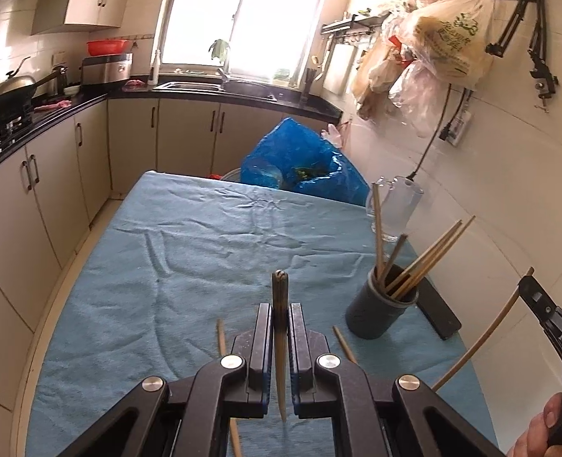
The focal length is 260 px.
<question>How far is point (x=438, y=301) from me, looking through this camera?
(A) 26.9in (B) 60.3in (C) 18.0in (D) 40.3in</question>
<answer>(C) 18.0in</answer>
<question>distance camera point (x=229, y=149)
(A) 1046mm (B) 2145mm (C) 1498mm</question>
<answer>(C) 1498mm</answer>
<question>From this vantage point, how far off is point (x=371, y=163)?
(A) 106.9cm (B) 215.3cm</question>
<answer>(A) 106.9cm</answer>
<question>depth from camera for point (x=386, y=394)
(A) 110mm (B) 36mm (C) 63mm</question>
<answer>(C) 63mm</answer>
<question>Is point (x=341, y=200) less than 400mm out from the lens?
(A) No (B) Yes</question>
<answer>(A) No</answer>
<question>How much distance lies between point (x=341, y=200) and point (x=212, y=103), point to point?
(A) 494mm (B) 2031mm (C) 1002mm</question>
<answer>(C) 1002mm</answer>
